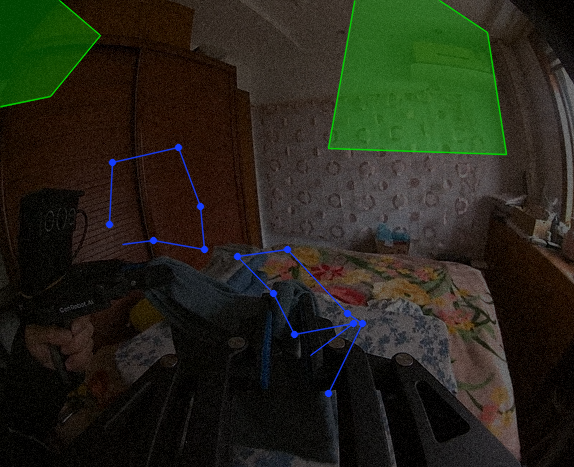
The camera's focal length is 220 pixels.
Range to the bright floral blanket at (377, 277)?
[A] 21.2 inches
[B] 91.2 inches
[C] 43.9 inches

[C]

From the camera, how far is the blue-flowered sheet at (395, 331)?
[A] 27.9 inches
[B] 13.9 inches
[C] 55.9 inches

[B]

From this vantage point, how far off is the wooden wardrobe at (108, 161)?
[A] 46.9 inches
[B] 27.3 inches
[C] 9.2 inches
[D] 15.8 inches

[B]

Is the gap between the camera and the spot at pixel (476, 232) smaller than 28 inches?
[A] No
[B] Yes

[A]

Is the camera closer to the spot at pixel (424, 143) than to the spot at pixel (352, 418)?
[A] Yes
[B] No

[B]

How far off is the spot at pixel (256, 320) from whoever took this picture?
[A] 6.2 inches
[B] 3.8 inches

[B]

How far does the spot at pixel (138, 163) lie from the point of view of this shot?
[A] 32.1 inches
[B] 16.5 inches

[A]

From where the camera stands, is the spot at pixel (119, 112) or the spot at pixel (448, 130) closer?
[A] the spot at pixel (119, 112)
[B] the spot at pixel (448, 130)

[A]

